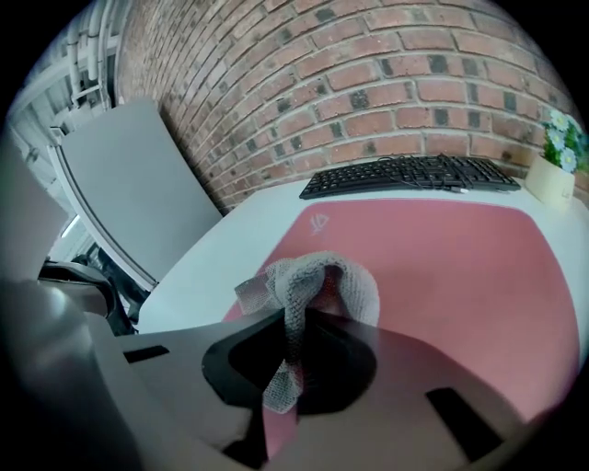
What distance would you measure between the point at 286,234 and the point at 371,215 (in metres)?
0.131

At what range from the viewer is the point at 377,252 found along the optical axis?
0.438ft

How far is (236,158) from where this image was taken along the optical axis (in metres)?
0.488

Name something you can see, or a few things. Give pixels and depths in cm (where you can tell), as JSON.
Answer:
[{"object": "cloth", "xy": [317, 277]}, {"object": "keyboard", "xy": [409, 175], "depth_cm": 18.1}]

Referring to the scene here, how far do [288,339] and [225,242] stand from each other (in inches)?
10.70

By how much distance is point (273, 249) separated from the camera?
205 mm

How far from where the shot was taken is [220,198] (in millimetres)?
751

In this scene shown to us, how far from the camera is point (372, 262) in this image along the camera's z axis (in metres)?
0.128

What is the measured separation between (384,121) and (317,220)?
0.926 ft

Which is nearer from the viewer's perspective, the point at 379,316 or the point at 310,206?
the point at 379,316

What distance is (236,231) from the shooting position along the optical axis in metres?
0.320

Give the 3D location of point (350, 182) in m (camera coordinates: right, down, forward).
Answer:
(0.103, -0.106, 0.240)

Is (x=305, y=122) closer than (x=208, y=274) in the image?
No

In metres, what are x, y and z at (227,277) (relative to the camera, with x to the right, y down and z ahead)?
(-0.105, 0.060, 0.200)

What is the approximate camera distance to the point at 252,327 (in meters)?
0.072

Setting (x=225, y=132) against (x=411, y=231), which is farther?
(x=225, y=132)

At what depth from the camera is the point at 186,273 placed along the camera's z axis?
27.0 cm

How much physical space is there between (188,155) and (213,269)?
793mm
